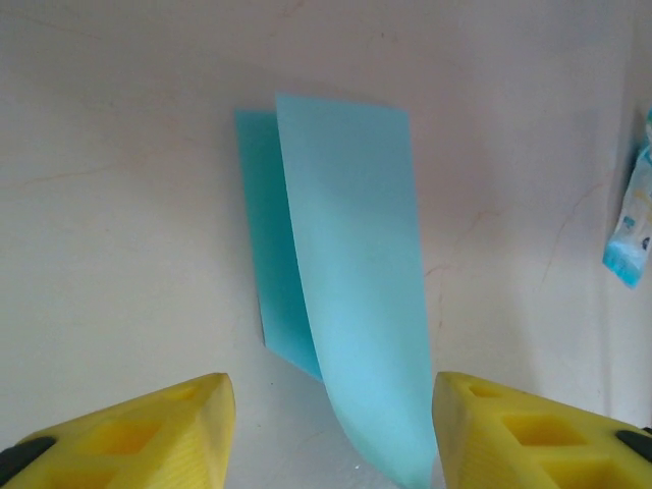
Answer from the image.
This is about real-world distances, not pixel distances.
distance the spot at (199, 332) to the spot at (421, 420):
0.14m
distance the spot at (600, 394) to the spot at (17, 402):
0.48m
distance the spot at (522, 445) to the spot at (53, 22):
0.16m
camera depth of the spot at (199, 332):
0.16m
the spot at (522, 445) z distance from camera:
0.06m
